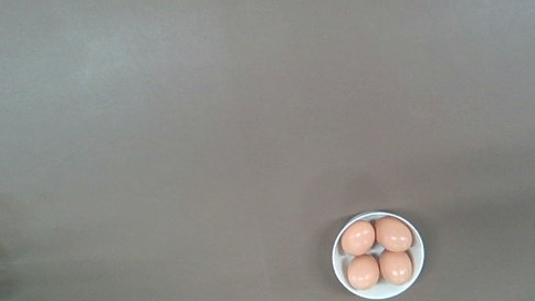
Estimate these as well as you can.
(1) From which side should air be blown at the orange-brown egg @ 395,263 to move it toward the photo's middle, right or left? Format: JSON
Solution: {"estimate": "right"}
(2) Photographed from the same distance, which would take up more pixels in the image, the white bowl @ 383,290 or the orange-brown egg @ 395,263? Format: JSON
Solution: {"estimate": "the white bowl"}
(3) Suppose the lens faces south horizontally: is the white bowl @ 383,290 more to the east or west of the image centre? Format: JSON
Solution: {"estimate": "west"}
